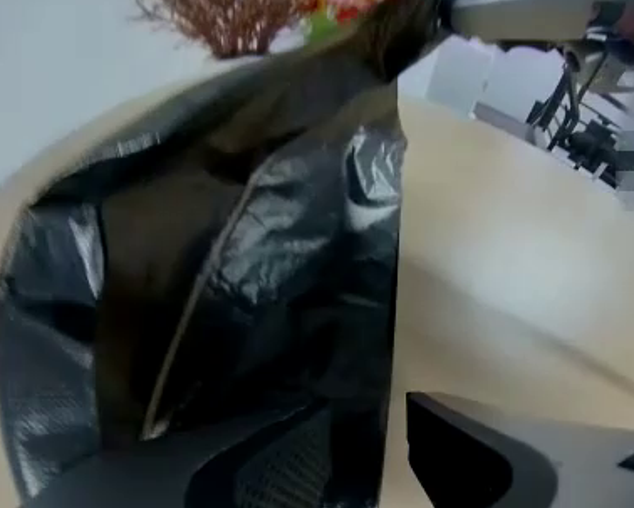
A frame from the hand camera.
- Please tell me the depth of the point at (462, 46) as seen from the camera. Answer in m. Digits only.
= 0.935
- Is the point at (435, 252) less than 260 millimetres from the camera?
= yes
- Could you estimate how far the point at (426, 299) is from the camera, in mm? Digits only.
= 163
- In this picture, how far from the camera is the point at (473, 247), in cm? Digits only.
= 19.0
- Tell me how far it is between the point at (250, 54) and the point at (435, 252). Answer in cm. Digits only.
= 29.6
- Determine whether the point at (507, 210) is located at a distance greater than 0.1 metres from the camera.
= yes
